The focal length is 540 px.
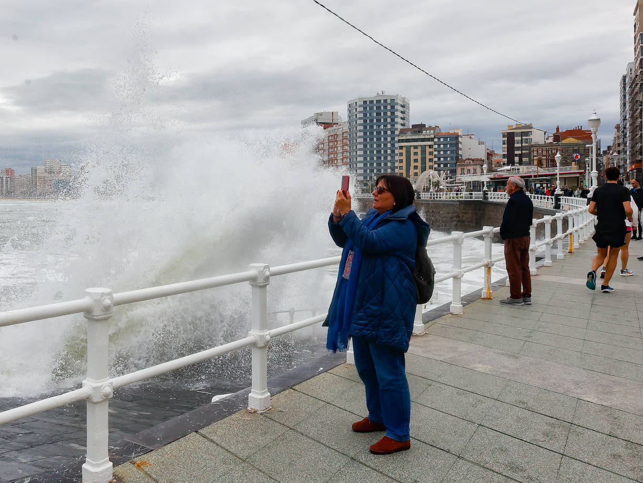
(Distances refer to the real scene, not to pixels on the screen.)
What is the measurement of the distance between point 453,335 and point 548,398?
68.7 inches

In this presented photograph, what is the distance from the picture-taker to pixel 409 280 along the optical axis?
2.92 meters

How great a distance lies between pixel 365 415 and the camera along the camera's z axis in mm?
3521

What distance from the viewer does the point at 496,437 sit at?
3239mm

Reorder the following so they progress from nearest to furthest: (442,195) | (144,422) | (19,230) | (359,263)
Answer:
(359,263) → (144,422) → (19,230) → (442,195)

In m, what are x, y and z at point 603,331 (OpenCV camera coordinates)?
(3.05, 0.97, 5.87)

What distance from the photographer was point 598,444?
10.4ft

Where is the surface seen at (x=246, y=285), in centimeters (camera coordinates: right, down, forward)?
(-157, 90, 1124)

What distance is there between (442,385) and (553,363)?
1.28 meters

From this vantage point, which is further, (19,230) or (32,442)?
(19,230)

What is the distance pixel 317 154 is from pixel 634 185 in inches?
353

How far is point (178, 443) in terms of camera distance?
10.1 feet

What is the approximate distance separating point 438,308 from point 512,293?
43.9 inches

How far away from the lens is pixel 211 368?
7.59m

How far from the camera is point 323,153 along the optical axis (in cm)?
1697

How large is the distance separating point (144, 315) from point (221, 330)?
147cm

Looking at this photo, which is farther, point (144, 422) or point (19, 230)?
point (19, 230)

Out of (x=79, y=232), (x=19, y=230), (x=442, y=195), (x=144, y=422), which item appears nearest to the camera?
(x=144, y=422)

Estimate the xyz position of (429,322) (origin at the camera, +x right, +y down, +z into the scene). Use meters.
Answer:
(1.23, 0.92, 6.15)

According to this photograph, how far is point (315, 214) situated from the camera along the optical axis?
1332 cm

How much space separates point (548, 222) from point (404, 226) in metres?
8.47

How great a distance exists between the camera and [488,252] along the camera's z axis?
24.6ft

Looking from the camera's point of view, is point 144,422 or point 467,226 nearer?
point 144,422
